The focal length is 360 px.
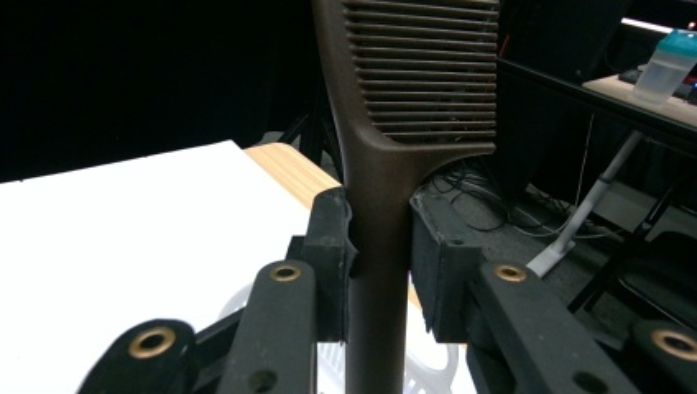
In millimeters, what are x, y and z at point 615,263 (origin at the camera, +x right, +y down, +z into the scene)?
(637, 160, 843)

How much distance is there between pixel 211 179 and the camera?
17.61 inches

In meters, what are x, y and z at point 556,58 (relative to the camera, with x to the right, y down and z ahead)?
(0.774, -0.513, 1.316)

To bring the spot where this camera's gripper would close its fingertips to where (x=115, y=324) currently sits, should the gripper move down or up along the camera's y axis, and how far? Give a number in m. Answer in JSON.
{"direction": "down", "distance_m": 0.093}

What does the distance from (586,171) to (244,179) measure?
1.506 metres

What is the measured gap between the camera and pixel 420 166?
88 mm

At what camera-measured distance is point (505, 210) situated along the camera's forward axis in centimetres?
164.5

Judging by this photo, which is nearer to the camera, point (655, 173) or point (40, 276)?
point (40, 276)

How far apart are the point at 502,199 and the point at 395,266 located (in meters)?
1.698

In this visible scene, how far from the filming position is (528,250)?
1499 mm

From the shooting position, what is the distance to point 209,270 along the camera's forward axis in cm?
33.3

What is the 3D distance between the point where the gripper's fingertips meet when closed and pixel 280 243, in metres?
0.282

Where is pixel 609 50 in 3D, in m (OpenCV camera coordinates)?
(0.979, -0.550, 1.329)

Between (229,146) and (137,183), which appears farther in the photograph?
(229,146)

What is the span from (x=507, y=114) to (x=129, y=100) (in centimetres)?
143.5

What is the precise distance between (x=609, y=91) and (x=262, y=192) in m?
0.938

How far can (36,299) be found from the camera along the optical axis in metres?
0.280

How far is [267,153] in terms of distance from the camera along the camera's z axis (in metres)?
0.550

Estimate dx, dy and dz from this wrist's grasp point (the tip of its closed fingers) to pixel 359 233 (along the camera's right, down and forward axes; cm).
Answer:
(-0.6, 0.3, -2.0)

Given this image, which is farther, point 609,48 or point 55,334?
point 609,48

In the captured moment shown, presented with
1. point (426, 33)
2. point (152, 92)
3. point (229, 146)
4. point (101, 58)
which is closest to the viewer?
point (426, 33)

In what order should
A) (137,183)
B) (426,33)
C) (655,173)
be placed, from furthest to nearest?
1. (655,173)
2. (137,183)
3. (426,33)

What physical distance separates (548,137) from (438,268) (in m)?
1.495

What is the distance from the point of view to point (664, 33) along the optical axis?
1.208 meters

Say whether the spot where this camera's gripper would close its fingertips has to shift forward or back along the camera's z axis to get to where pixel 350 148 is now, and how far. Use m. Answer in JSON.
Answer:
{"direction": "back", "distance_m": 0.025}

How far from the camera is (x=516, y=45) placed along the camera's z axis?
1.533 m
